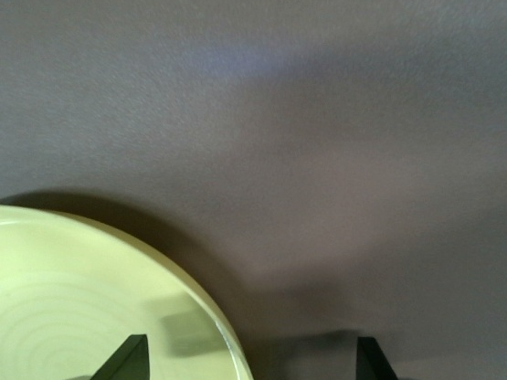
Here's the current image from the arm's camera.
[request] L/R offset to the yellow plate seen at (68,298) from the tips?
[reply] 8.0 cm left
